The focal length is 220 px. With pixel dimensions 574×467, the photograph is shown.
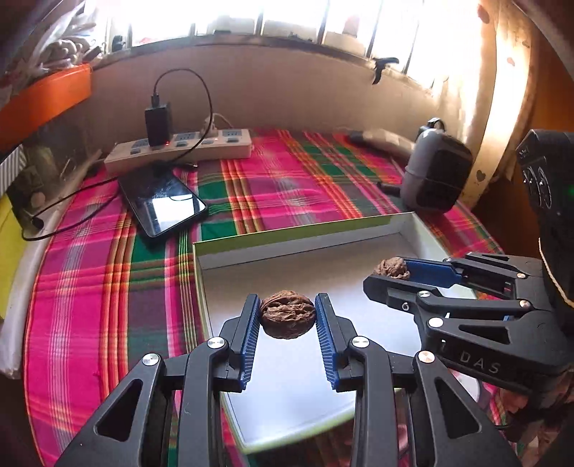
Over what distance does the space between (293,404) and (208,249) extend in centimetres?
13.3

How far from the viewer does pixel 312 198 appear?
0.280 m

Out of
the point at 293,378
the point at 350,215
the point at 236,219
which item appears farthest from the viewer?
the point at 350,215

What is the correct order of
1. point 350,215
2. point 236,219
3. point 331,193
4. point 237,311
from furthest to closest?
1. point 331,193
2. point 350,215
3. point 236,219
4. point 237,311

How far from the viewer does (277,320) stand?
0.102 m

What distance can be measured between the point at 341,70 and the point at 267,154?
1.018 ft

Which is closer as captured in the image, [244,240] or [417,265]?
[417,265]

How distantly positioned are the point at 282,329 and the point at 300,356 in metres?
0.062

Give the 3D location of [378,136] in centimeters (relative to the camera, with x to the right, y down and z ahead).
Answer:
(21.0, -24.7, 43.5)

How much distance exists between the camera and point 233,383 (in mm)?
64

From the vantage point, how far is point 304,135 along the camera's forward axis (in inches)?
17.67

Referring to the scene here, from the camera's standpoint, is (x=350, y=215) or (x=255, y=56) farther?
(x=255, y=56)

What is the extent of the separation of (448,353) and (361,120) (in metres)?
0.605

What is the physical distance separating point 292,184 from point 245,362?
0.853ft

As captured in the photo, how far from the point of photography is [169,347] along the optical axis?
0.443 ft

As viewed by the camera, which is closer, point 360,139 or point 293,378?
point 293,378

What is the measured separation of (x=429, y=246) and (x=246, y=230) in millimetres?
210

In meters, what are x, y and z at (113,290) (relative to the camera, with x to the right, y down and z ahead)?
(-0.157, 0.042, 0.153)

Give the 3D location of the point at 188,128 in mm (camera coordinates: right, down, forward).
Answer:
(-219, -256, 407)

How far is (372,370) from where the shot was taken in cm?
6.2

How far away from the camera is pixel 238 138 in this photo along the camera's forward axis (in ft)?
1.077

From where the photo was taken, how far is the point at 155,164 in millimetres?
275

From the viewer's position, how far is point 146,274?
17.2 cm
